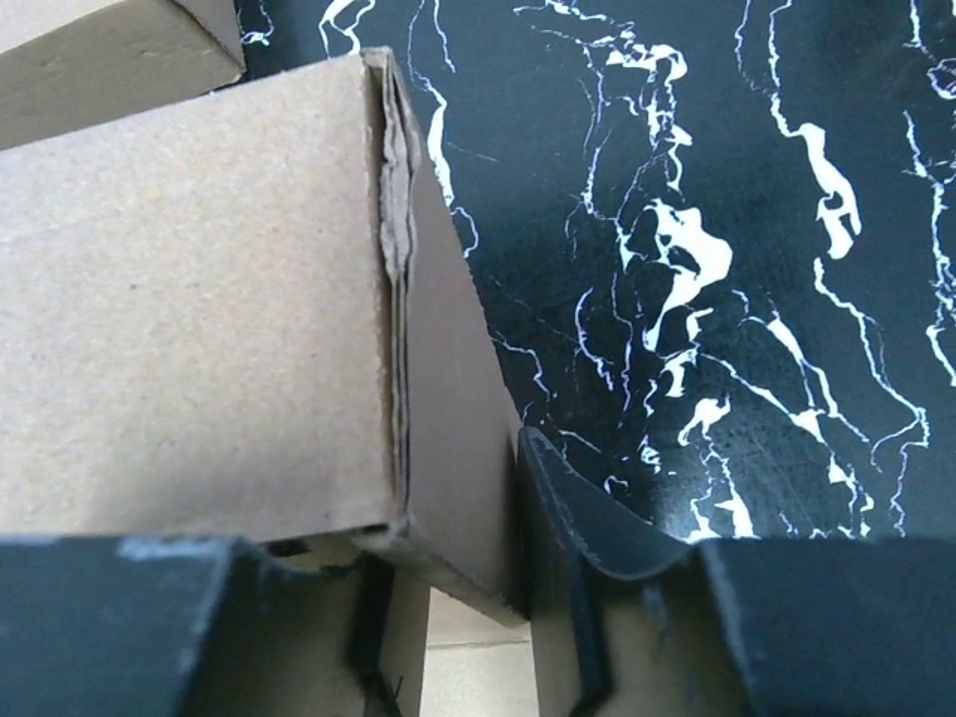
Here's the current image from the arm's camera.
The cardboard at pixel (x=84, y=63) is located 24 centimeters from the end effector's fingertips.
